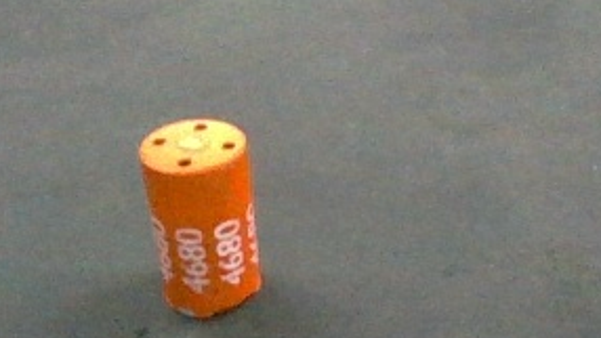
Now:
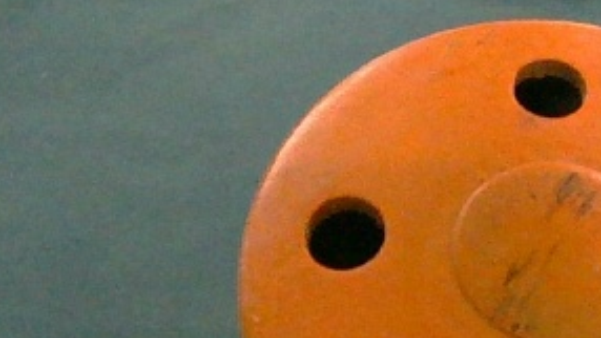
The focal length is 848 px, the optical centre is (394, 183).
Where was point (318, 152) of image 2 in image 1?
moved
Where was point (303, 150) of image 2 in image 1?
moved
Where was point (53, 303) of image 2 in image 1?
[31, 246]
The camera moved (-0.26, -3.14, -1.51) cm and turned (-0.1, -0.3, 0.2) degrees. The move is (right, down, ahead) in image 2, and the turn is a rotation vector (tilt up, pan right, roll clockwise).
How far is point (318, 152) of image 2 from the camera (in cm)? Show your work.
Match in image 1: it moved, so can't triangulate
Depth ≈ 6.8 cm
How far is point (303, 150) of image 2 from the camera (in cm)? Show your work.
Match in image 1: it moved, so can't triangulate
Depth ≈ 6.9 cm
